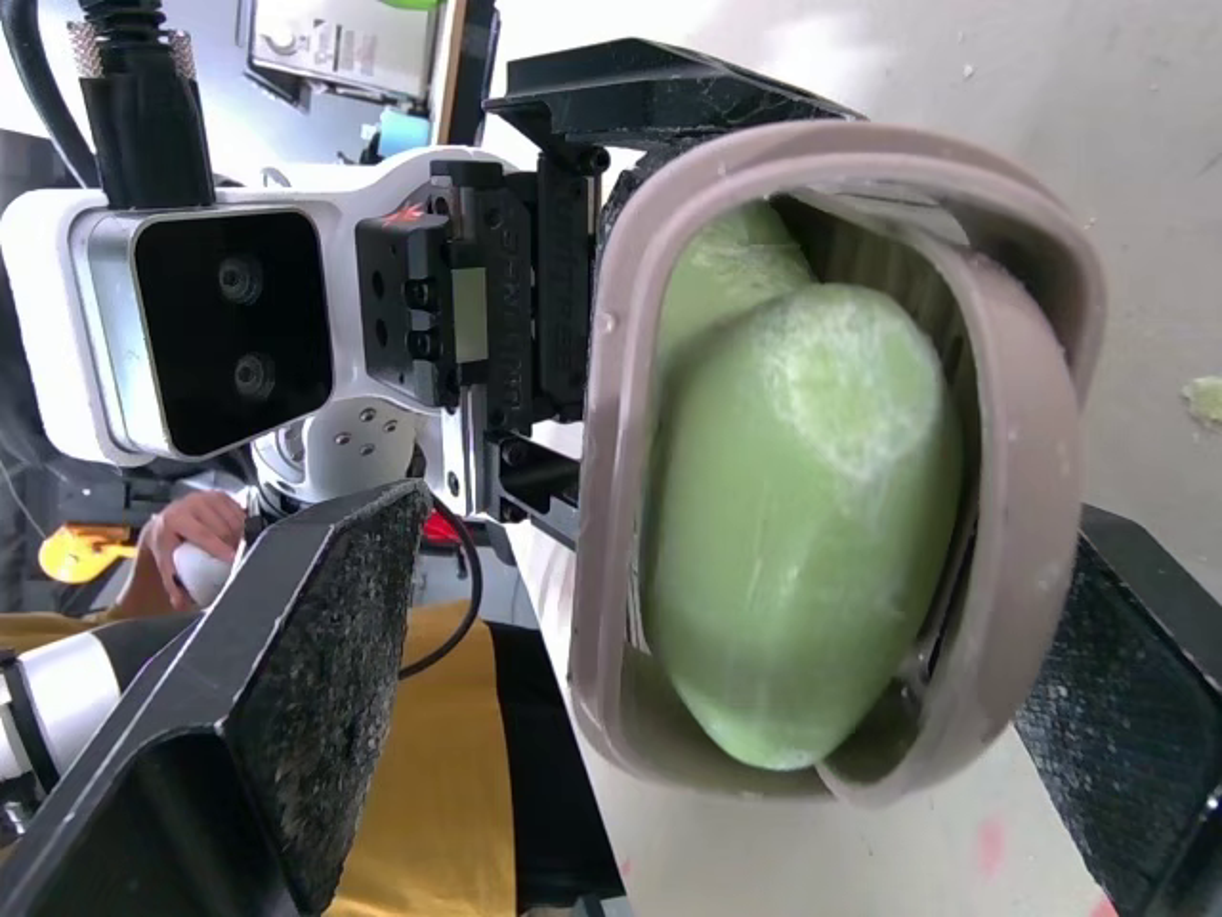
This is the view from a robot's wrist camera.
A ruler laid along the green soap bar @ <802, 516> would read about 42 mm.
Edge to edge, the green soap bar @ <802, 516> spans 24 mm.
The scene depth at the green soap bar @ <802, 516> is 58 mm.
